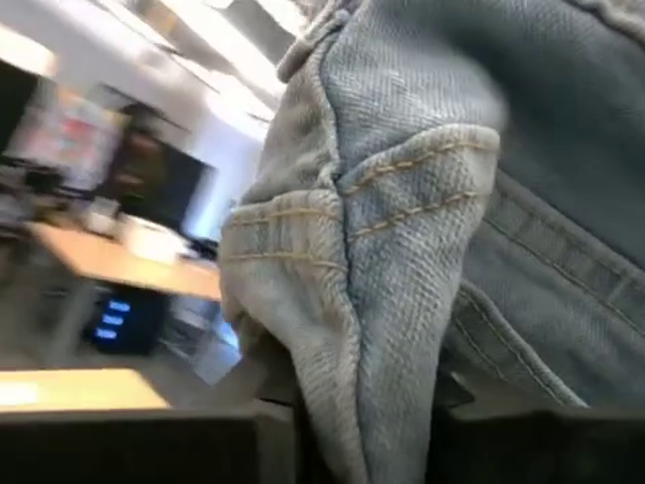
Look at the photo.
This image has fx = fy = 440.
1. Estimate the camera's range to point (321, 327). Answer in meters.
Relative to the camera, point (321, 327) sits at a depth of 0.073 m.
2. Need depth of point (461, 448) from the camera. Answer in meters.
The estimated depth of point (461, 448) from the camera is 0.053 m.
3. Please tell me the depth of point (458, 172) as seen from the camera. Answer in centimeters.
The range from the camera to point (458, 172) is 7.5 cm.
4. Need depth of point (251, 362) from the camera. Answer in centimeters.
Along the camera's viewing axis, point (251, 362) is 7.1 cm out.
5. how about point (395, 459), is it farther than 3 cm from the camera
yes
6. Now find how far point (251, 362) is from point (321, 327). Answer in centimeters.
Between point (321, 327) and point (251, 362), the distance is 1.3 cm.
